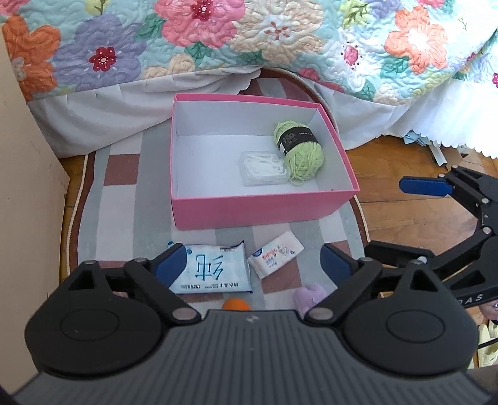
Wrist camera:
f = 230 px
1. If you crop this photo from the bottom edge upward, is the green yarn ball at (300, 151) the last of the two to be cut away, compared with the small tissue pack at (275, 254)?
yes
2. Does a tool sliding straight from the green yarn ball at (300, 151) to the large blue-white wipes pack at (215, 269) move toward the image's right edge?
no
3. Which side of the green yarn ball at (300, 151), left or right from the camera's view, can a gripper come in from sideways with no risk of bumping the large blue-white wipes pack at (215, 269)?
right
